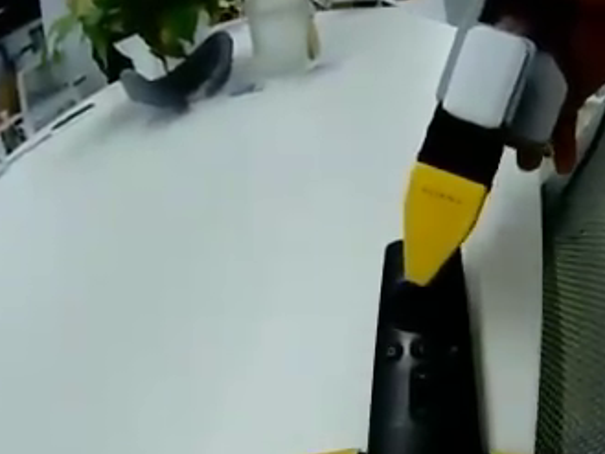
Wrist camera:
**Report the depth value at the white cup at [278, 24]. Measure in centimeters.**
50.1cm.

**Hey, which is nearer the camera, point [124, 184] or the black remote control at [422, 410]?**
Should be the black remote control at [422, 410].

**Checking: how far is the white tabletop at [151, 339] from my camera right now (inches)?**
Depth: 7.6in.

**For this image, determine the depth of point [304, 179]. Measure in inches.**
Its depth is about 11.2in.

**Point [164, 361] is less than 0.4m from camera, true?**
yes

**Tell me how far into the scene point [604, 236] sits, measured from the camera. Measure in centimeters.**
About 14.6cm.

